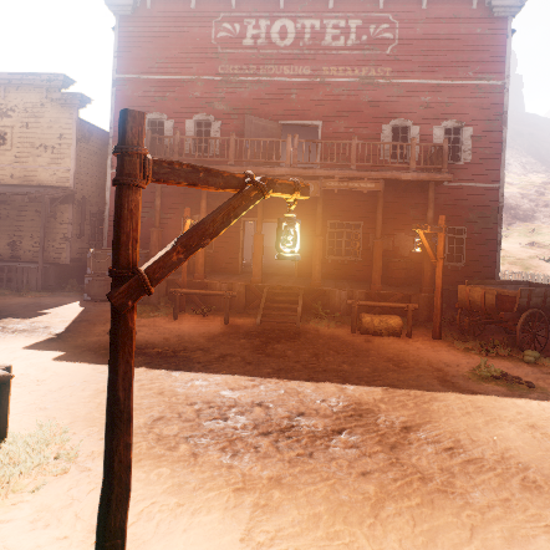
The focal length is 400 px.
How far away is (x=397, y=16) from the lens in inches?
580

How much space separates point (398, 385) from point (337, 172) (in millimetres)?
7308

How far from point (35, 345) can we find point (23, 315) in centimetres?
352

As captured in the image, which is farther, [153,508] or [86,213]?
[86,213]

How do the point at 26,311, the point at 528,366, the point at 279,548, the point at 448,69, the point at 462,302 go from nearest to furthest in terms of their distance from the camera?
the point at 279,548, the point at 528,366, the point at 462,302, the point at 26,311, the point at 448,69

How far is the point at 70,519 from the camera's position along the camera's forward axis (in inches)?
149

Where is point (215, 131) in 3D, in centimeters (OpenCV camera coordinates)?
(-242, -598, 1598)

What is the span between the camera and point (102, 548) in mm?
2990

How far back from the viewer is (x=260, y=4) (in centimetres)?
1534

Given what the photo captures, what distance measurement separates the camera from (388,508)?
4.06 meters

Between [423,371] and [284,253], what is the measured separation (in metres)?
5.92

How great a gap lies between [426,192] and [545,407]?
1030cm

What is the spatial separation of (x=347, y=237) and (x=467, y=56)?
43.8 feet

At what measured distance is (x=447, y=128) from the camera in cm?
1509

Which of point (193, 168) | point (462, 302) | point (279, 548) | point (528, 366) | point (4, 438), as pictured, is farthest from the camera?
point (462, 302)

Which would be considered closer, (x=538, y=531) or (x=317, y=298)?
(x=538, y=531)

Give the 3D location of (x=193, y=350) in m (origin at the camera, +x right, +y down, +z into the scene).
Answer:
(-1.77, 1.60, 9.04)

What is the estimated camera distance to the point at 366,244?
15.7m

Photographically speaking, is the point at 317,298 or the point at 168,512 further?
the point at 317,298

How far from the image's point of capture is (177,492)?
4.22 metres

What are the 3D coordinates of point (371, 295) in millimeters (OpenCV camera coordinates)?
(3186, 605, 13080)

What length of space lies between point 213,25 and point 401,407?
16.1 metres

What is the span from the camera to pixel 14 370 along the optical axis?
24.3 feet
